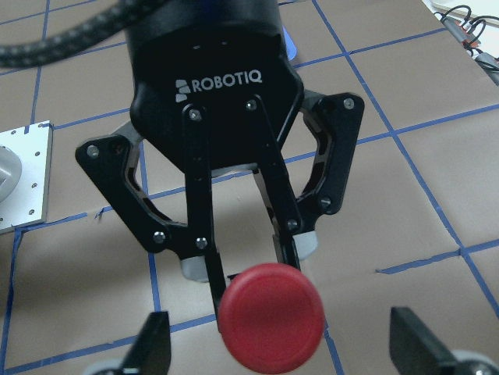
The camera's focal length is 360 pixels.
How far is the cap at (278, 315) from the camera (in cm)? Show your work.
Real span ≈ 3.8 cm
Opposite edges: (223, 339), (320, 298)
Span in the image = √((320 − 223)² + (339 − 298)²) = 105 px
Depth = focal length × real span ÷ span in the image = 360 × 3.8 ÷ 105 = 13.0 cm
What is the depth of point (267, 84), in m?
0.168
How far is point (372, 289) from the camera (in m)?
0.541
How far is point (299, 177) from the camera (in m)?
0.657
